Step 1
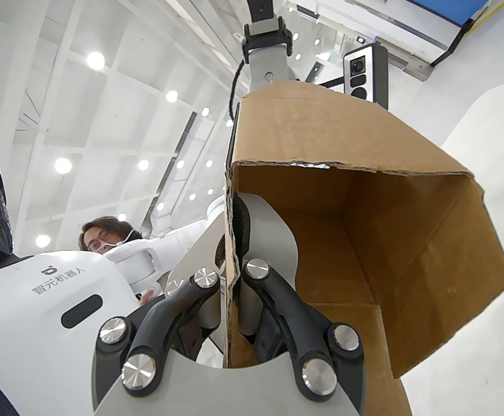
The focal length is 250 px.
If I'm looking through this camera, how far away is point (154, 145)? 13.7 ft or so.
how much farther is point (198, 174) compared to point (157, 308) Looks like 18.8 ft.
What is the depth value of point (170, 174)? 16.4 ft from the camera.
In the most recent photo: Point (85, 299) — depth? Depth: 1.1 ft.
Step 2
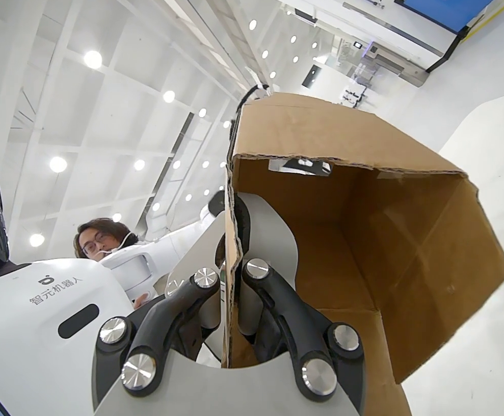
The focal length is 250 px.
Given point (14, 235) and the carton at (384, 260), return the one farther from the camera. Point (14, 235) sits farther back.
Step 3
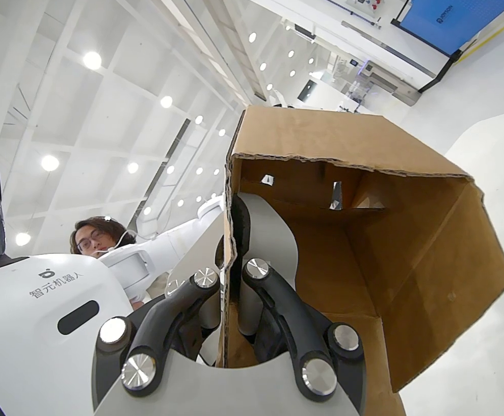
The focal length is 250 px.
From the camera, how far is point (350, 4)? The camera is 10.6 ft from point (350, 4).
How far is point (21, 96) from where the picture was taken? Looks like 7.4 ft.
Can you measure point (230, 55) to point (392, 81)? Roughly 9.3 ft in a straight line.
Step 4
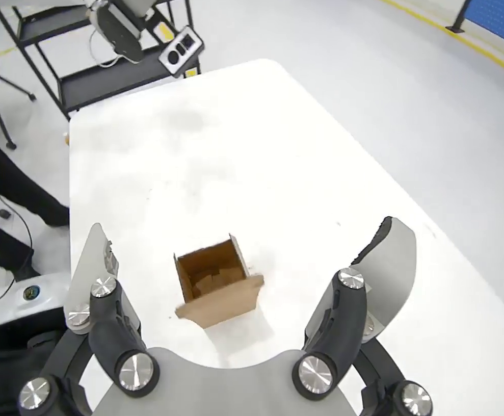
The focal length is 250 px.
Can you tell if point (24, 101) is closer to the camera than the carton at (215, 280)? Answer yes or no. No
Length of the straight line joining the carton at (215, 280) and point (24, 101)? Roughly 7.8 ft.
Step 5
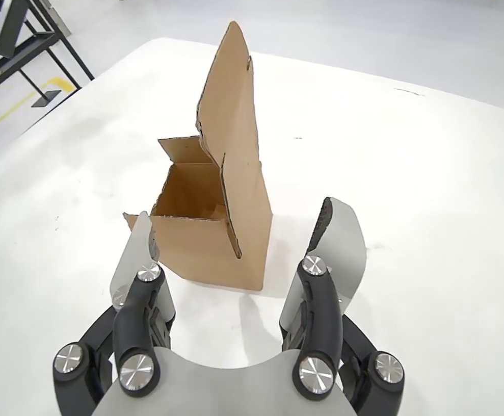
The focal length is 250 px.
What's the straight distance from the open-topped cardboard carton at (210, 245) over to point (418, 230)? About 0.6 ft.
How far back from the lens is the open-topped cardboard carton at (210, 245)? Its depth is about 0.5 ft.
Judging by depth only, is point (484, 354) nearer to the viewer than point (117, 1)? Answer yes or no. Yes
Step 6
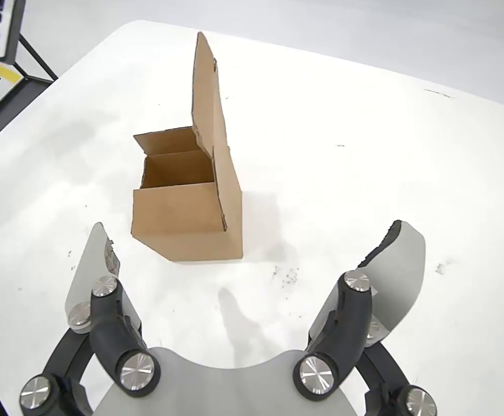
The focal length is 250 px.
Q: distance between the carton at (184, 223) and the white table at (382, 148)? About 0.8 ft, straight-line.
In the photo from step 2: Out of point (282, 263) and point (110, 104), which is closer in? Should be point (282, 263).
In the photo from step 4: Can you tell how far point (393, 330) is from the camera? Maybe 1.1 ft.
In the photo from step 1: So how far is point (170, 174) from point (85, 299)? Best guess: 16.2 ft.
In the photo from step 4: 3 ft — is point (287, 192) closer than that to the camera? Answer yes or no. Yes
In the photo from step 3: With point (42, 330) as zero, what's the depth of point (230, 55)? Around 13.5 ft, I think.
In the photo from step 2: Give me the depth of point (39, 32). 6.9 ft, roughly.
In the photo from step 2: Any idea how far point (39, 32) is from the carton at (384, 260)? 11.1 ft
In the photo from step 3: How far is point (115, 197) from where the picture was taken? Depth: 13.6 ft.
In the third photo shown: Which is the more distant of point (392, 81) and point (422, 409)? Point (392, 81) lies farther out.
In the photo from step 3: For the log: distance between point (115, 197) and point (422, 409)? Around 15.4 ft.
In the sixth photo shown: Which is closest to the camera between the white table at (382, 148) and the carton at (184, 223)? It looks like the carton is nearer.
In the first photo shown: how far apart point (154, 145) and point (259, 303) My estimate is 15.1 ft.
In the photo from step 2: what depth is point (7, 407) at That's 0.8 ft.
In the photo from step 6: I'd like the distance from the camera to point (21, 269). Point (21, 269) sits about 0.9 ft away.
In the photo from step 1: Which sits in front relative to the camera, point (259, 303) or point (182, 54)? That would be point (259, 303).
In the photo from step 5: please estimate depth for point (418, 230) Roughly 0.7 ft.
